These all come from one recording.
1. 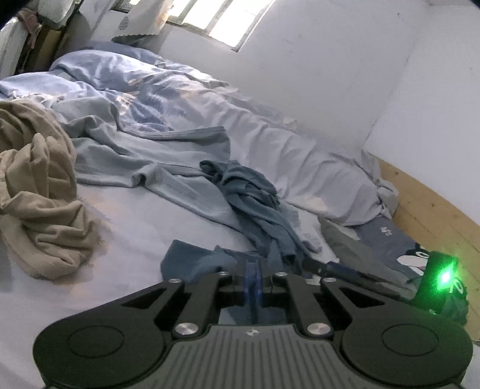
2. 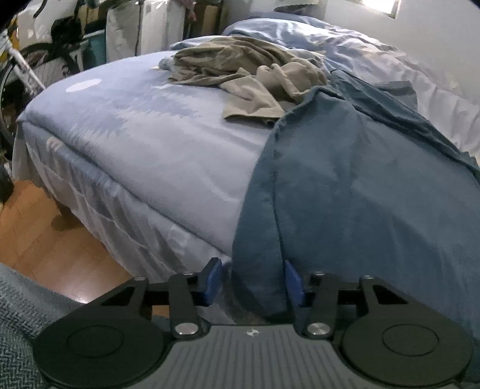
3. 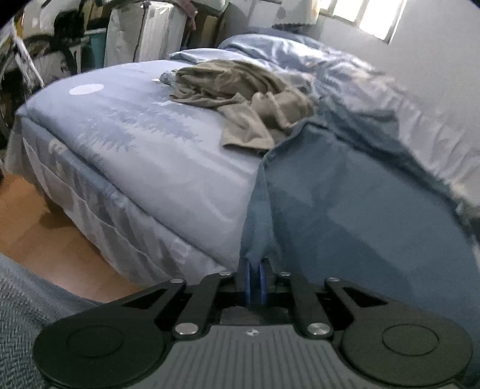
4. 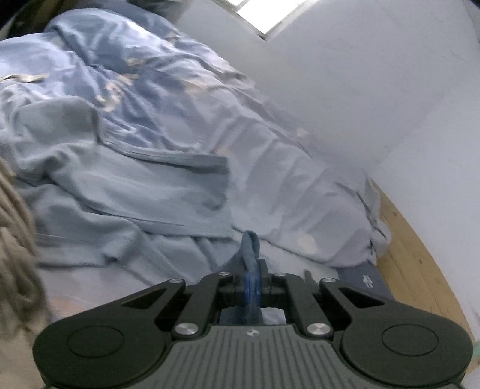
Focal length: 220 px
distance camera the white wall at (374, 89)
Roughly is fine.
around 110cm

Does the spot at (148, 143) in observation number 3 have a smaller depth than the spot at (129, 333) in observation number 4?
nope

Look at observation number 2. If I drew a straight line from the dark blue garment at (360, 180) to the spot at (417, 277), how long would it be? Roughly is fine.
around 11cm

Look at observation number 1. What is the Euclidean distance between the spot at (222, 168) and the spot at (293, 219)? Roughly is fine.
around 24cm

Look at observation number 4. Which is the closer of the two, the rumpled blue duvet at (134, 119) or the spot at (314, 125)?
the rumpled blue duvet at (134, 119)

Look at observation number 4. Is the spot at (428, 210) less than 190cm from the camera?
yep

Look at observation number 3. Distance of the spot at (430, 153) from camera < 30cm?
nope

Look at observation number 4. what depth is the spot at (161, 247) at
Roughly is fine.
around 34cm

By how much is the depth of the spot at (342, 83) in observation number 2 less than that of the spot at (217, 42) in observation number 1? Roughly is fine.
65cm

